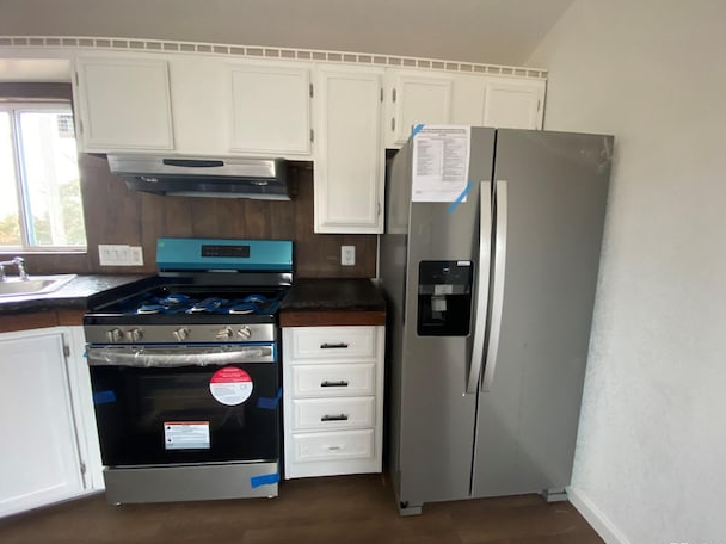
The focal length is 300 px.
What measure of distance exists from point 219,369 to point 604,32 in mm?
2279

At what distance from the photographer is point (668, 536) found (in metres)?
1.08

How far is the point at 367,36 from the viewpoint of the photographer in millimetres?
1708

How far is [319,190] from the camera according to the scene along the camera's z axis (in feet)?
5.61

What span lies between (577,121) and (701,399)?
127 cm

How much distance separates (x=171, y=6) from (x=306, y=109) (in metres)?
0.82

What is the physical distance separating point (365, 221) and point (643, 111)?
1260 millimetres

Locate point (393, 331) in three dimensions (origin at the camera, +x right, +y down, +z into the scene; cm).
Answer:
(15, 30, 152)

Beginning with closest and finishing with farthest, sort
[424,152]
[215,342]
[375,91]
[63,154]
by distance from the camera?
[424,152] < [215,342] < [375,91] < [63,154]

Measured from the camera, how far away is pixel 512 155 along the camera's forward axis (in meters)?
1.18

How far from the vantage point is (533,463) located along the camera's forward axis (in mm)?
1415

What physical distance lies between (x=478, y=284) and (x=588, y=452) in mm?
1032

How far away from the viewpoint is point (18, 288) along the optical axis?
5.76 feet

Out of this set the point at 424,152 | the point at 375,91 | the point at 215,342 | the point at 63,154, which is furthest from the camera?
the point at 63,154

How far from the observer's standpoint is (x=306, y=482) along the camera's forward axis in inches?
63.4

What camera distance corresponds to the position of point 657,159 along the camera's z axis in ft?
3.62

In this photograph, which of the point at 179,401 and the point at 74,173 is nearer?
the point at 179,401

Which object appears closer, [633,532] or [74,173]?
[633,532]

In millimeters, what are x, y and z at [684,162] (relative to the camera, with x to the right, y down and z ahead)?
(1094, -371, 1020)

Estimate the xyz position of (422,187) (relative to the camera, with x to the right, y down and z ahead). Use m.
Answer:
(0.23, -0.32, 1.16)

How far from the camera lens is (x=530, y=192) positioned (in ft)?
3.95

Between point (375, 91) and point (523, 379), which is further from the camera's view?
point (375, 91)

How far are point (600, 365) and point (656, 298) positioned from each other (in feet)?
1.31
